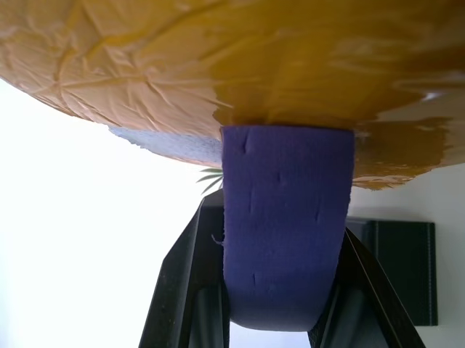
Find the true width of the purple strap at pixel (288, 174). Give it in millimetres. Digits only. 23
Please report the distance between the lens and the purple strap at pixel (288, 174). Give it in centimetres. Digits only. 5.4
